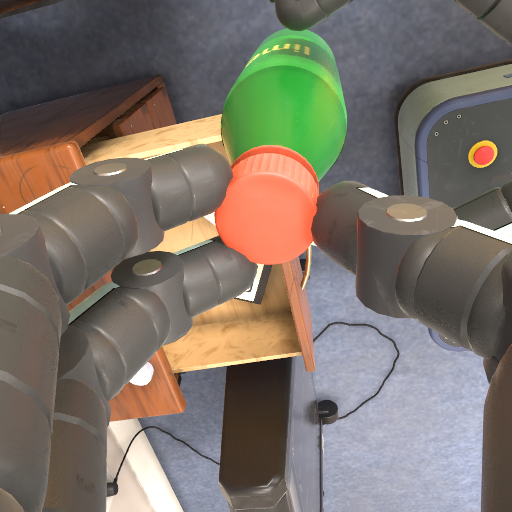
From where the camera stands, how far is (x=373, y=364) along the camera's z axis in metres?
1.404

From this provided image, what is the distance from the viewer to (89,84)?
3.453 feet

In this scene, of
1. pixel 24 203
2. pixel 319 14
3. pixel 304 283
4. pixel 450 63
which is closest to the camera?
pixel 319 14

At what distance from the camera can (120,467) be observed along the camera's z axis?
1399 millimetres

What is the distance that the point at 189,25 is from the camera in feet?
3.227

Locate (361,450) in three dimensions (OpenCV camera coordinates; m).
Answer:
(0.350, 0.645, 1.590)

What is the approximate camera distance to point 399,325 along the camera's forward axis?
1.329 meters

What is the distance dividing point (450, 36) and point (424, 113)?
26.6cm

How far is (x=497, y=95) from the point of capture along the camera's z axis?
0.774 metres

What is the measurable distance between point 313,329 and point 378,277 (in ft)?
4.120

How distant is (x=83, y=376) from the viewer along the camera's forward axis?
4.21 inches

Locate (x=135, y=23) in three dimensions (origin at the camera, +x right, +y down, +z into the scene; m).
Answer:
(-0.248, -0.479, 0.987)

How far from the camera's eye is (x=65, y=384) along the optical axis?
10.1cm

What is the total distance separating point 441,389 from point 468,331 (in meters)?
1.482

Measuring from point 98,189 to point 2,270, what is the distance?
38 mm

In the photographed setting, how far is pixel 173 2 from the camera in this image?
3.164 feet

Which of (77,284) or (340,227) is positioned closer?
(77,284)

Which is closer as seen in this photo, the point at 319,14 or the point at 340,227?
the point at 340,227

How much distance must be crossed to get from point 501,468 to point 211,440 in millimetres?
1661

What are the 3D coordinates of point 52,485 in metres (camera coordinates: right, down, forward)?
(-0.034, 0.038, 0.080)

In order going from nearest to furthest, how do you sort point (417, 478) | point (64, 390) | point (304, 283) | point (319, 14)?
point (64, 390), point (319, 14), point (304, 283), point (417, 478)

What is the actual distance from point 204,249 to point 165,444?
1639 mm
